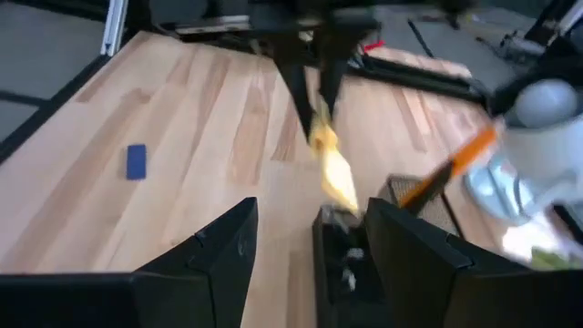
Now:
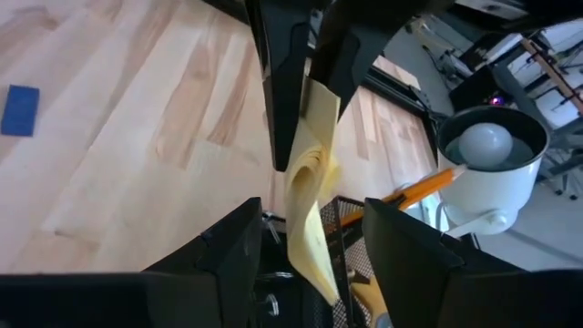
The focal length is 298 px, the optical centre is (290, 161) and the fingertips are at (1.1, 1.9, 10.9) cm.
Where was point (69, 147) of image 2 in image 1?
[170, 182]
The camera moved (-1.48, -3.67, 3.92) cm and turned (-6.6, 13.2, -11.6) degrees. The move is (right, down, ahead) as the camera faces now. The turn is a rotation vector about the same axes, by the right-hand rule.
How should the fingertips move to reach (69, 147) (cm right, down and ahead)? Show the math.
Same point in image 1: (170, 182)
Lens distortion: small
With the camera's turn undone = (170, 182) rotated by (6.6, -13.2, 11.6) degrees = (82, 113)
Parallax in y = 113 − 147 = -34 px
Pixels from centre = 113 − 161 = -48 px
Depth = (focal length × move down − pixels from centre × move ahead) ÷ parallax = (298 × (-3.67) − (-48) × 3.92) ÷ (-34) = (-1093.66 − (-188.16)) ÷ (-34) = -905.5 ÷ (-34) = 26.6 cm
Right of the camera ≈ -20.0 cm
Down from the camera ≈ -1.3 cm
Offset = (right, down, depth) − fingertips = (-20.0, -1.3, 26.6) − (1.1, 1.9, 10.9) = (-21.1, -3.2, 15.7) cm
Between the fingers? no
